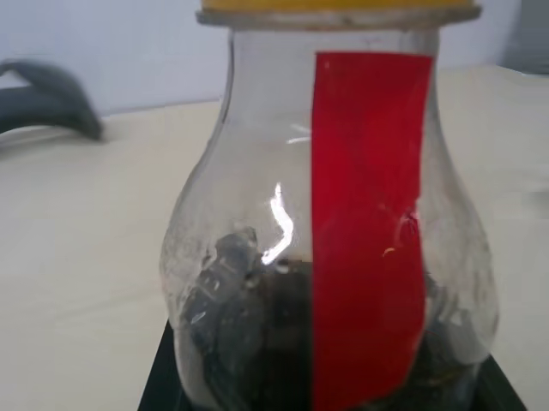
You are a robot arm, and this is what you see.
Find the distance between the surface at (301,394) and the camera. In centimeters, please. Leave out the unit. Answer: 7.1
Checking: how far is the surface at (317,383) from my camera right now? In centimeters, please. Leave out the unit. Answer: 7.5
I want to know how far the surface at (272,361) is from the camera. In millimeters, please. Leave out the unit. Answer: 75
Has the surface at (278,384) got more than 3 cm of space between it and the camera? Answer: Yep.
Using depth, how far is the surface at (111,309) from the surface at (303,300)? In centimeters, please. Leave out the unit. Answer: 13.0
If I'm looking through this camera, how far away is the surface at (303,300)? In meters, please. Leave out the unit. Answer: 0.101
